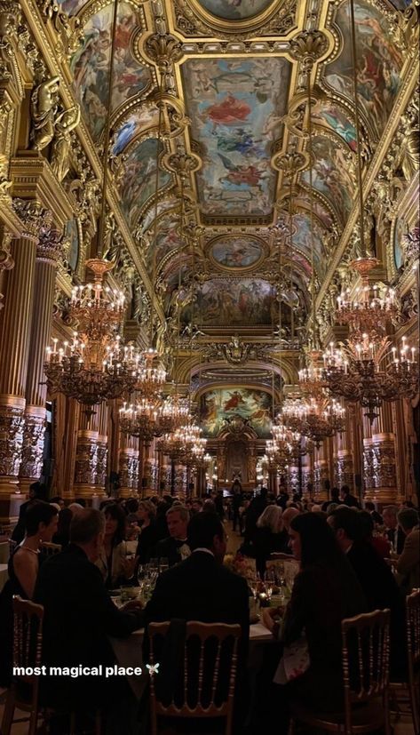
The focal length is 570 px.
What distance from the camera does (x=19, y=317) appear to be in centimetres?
928

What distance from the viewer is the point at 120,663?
324 cm

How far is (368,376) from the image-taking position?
8227 mm

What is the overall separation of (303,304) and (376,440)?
14.6m

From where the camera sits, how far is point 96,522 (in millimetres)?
3436

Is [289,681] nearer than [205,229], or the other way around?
[289,681]

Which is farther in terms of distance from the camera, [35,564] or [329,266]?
[329,266]

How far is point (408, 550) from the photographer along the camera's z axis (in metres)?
4.93

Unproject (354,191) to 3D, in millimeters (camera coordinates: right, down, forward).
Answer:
(3988, -4844, 15828)

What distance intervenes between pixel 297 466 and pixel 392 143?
18.1m

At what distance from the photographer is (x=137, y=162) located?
54.6 feet

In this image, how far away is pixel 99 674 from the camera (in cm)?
310

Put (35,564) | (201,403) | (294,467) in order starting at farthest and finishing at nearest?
1. (201,403)
2. (294,467)
3. (35,564)

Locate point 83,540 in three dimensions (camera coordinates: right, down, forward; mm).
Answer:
(-736, 1004, 3330)

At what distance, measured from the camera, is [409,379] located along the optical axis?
8.35m

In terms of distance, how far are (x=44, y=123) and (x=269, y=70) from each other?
21.2 ft

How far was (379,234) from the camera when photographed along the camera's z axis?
1386cm

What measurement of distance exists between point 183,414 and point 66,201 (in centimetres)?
842

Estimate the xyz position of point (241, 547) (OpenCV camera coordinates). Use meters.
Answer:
(0.44, 2.49, 7.96)

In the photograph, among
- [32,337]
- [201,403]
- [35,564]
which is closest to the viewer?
[35,564]

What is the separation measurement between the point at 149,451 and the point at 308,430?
10.5 m

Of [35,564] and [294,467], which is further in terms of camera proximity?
[294,467]

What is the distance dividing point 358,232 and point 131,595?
1315cm
